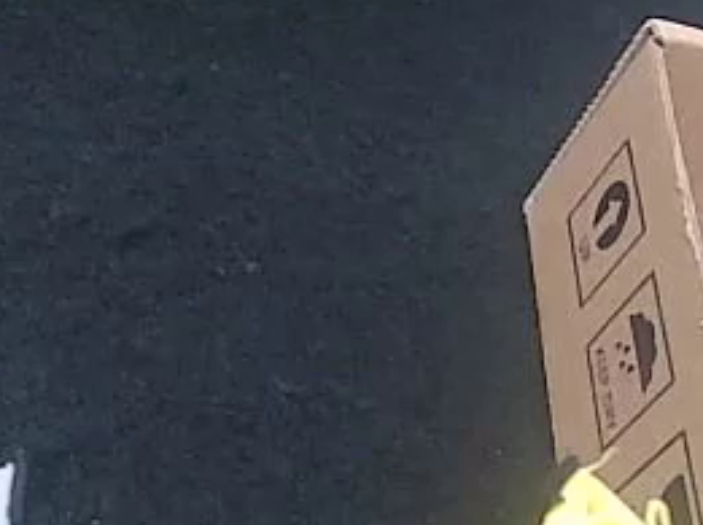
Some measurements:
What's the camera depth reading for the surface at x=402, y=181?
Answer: 27.4cm
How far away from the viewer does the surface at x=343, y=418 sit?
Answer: 22.7cm
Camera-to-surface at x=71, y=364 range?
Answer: 21.4cm
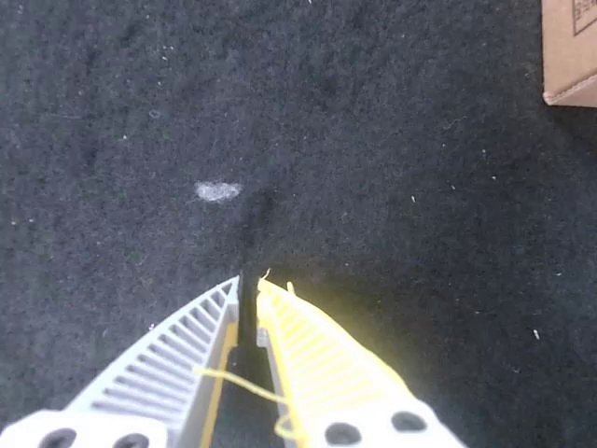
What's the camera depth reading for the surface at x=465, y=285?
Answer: 14.1cm
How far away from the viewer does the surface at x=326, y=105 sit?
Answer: 14.5cm
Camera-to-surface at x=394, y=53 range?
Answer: 14.7cm
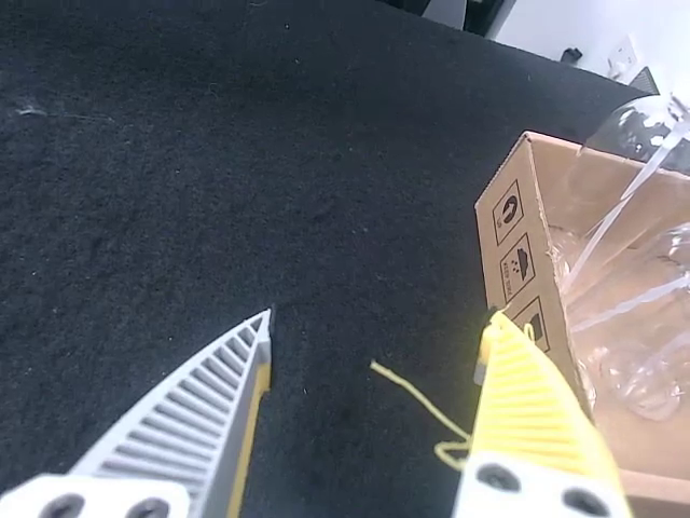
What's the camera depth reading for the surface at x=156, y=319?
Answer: 19.2cm
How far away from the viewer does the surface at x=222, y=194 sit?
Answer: 23.7cm
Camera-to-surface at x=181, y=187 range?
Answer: 23.5cm
